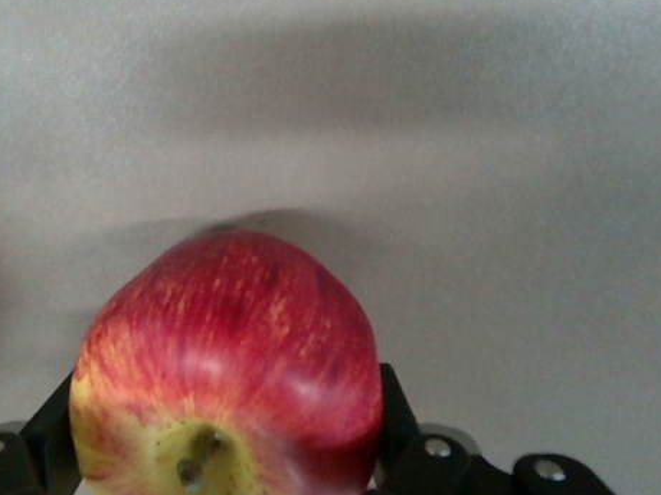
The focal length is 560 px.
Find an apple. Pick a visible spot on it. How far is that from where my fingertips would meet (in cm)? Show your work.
Where the fingertips would meet: at (233, 403), depth ≈ 16.4 cm
Apple: at (226, 392), depth ≈ 10.9 cm
Forward = object depth - fingertip depth = 10.9 - 16.4 = -5.5 cm
Right of the fingertips ≈ 0.2 cm
Down from the fingertips ≈ -2.3 cm
Straight-line distance = sqrt(forward^2 + right^2 + down^2) = sqrt((-5.5)^2 + 0.2^2 + (-2.3)^2) = 6.0 cm
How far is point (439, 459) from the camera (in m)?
0.107
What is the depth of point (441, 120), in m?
0.163
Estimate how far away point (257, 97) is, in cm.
16.2
